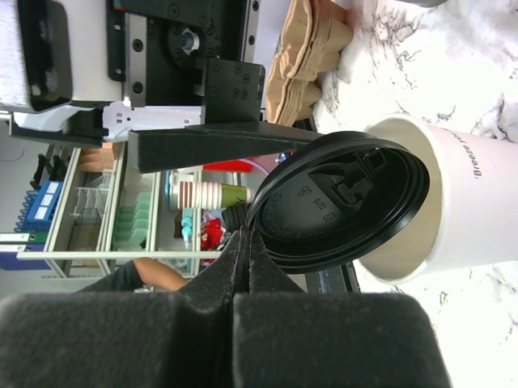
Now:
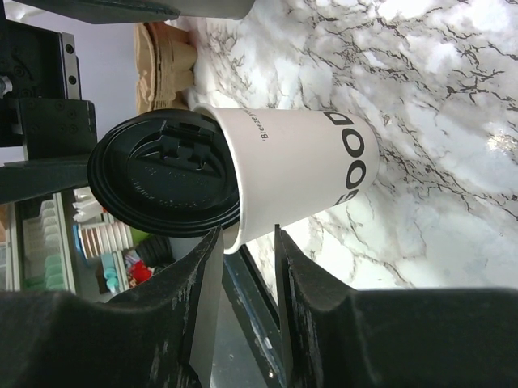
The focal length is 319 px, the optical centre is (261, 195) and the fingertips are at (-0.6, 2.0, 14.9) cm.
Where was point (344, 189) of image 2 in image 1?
out of view
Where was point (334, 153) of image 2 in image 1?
out of view
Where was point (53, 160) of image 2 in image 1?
[231, 128]
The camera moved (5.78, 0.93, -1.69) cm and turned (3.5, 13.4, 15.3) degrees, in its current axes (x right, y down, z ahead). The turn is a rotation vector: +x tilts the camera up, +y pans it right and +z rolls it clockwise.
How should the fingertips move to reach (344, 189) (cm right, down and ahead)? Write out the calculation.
In image 1: out of view, so can't triangulate
Depth by eye ≈ 20.1 cm
Right of the camera = (x - centre x) × depth / focal length = (344 - 261) × 20.1 / 319 = 5.2 cm
Down from the camera = (y - centre y) × depth / focal length = (189 - 195) × 20.1 / 319 = -0.4 cm
Offset = (right, down, depth) - fingertips = (5.2, -0.4, 20.1) - (-0.6, 2.0, 14.9) = (5.8, -2.4, 5.2) cm
Would the fingertips close on that exact spot? no
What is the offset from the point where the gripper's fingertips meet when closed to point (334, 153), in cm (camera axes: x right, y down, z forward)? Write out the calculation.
In image 1: out of view, so can't triangulate
Depth by eye ≈ 18.5 cm
Right of the camera = (x - centre x) × depth / focal length = (334 - 261) × 18.5 / 319 = 4.2 cm
Down from the camera = (y - centre y) × depth / focal length = (153 - 195) × 18.5 / 319 = -2.4 cm
Offset = (right, down, depth) - fingertips = (4.2, -2.4, 18.5) - (-0.6, 2.0, 14.9) = (4.8, -4.4, 3.6) cm
Would the fingertips close on that exact spot? no
